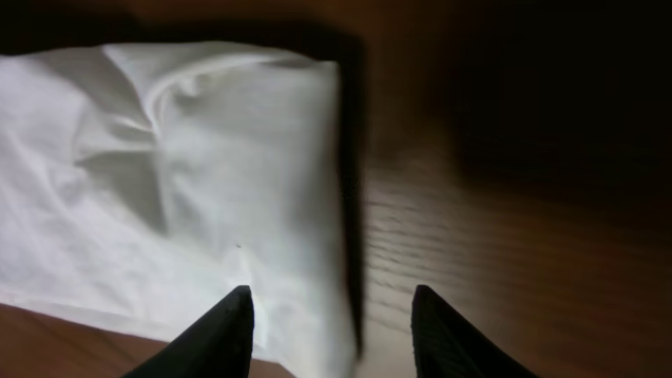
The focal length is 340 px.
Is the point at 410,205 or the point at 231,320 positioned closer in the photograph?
the point at 231,320

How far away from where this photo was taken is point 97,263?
0.168 metres

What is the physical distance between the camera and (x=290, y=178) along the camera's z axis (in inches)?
4.56

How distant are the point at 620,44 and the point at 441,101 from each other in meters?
0.053

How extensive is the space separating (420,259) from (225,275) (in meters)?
0.082

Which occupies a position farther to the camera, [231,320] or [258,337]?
[258,337]

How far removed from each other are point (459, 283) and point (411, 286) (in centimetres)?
1.9

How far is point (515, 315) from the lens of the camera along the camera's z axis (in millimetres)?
136

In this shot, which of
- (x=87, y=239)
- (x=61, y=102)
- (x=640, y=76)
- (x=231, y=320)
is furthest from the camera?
(x=87, y=239)

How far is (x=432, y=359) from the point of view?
0.267ft

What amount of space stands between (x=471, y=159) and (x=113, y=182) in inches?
5.55

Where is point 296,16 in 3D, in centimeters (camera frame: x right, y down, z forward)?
(-1.5, -6.6, 13.0)

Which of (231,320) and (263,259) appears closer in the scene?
(231,320)

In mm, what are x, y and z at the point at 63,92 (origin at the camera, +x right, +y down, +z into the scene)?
(-107, -38, 132)

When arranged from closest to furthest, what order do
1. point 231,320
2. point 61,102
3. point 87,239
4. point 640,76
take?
point 231,320 → point 640,76 → point 61,102 → point 87,239

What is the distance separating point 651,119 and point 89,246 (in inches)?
9.06

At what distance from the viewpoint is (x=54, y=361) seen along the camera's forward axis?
0.861 feet

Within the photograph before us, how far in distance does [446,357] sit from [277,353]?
0.102 meters

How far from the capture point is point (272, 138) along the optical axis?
0.114m

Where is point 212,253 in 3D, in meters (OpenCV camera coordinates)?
(-0.050, 0.026, 0.139)

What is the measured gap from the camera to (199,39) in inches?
5.74

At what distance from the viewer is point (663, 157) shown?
107 mm

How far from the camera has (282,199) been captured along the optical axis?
11.8 centimetres
